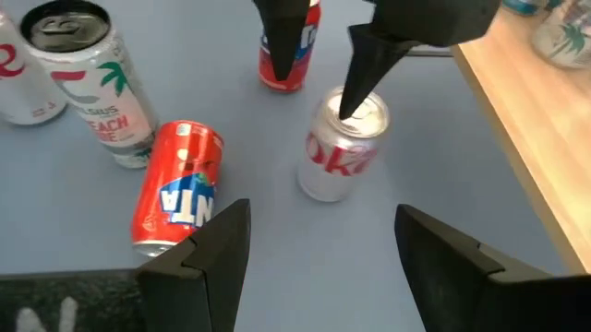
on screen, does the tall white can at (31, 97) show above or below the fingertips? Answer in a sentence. The tall white can at (31, 97) appears above the fingertips in the 2D image.
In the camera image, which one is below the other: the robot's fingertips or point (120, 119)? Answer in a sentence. The robot's fingertips appear below point (120, 119) in the camera image.
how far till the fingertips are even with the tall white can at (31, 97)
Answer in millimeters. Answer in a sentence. In the gripper's forward direction, the gap from the tips to the tall white can at (31, 97) measures 211 mm.
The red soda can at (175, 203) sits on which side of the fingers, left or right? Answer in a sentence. To grasp the red soda can at (175, 203), the jaws have to slide left.
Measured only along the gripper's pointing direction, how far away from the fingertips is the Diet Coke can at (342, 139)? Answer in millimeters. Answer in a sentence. The approach depth from the fingertips to the Diet Coke can at (342, 139) is about 139 mm.
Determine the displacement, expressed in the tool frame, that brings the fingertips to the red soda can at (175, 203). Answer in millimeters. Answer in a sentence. Go 111 mm to the left, 56 mm down and 121 mm forward.
